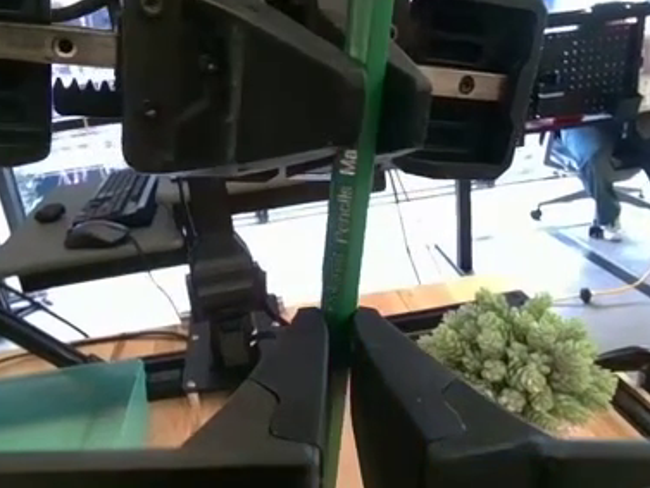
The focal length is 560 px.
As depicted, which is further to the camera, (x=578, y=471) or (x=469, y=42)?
(x=469, y=42)

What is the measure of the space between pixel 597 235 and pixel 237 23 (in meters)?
3.40

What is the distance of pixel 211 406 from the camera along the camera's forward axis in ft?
2.04

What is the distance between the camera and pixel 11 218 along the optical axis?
321.8 cm

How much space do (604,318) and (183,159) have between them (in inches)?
99.67

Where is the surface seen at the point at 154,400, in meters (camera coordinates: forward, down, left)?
(0.638, 0.182, 0.199)

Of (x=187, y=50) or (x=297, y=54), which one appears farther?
(x=187, y=50)

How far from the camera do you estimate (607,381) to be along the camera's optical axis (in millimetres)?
465

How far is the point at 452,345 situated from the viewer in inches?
19.14

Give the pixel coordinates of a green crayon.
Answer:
(350,185)

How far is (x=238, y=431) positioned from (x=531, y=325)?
0.45 m

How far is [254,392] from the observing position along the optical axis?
72mm

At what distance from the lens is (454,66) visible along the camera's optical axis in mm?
150

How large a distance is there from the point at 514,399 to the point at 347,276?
0.39m

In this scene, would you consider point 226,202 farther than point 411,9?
Yes

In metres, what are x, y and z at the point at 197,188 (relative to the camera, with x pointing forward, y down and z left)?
(0.573, -0.057, 0.133)

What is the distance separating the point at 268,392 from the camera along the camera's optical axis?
0.07m

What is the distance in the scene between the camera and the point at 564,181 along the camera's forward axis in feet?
12.11
